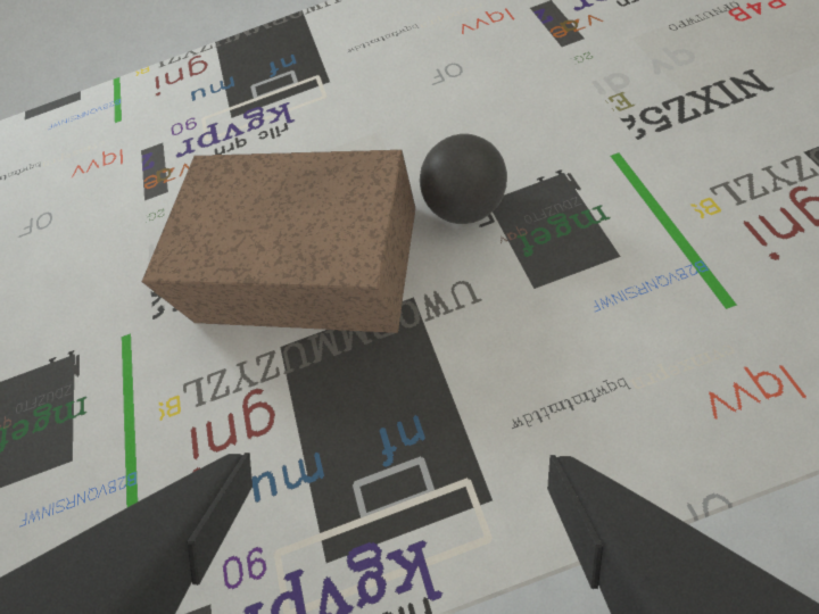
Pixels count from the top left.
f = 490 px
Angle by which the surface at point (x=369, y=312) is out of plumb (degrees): 0°
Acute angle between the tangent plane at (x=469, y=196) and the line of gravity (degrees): 27°
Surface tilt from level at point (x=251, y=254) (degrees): 0°
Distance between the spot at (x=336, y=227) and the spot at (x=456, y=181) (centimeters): 8cm
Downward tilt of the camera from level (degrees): 61°
